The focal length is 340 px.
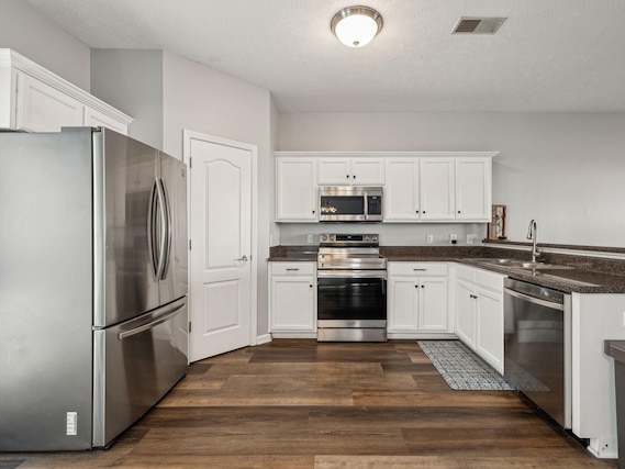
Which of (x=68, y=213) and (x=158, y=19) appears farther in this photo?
(x=158, y=19)

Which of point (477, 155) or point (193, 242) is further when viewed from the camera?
point (477, 155)

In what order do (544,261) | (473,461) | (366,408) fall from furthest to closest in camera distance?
(544,261) → (366,408) → (473,461)

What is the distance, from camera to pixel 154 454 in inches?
75.6

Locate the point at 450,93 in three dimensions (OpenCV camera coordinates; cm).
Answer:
(162, -164, 388)

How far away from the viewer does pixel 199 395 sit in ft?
8.43

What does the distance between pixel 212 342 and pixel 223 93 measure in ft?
8.27

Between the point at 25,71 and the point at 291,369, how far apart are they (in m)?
2.80

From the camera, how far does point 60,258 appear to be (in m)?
1.93

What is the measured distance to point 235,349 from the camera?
356 centimetres

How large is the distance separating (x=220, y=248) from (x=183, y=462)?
6.39ft

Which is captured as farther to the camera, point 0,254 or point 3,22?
point 3,22

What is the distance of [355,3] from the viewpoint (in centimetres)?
238

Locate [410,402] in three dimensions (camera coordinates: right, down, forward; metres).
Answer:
(0.70, 1.20, 2.39)

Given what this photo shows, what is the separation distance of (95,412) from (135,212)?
116 centimetres

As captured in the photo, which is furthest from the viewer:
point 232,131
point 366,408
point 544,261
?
point 232,131

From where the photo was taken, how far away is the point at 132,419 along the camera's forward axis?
7.03 feet

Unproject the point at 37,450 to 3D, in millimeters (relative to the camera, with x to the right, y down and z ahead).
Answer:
(-1519, 1200, 1938)

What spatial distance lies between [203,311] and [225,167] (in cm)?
145

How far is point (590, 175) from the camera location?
447cm

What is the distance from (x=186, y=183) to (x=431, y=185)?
2.81 meters

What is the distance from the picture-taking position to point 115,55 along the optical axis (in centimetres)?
316

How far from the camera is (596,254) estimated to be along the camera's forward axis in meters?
2.42
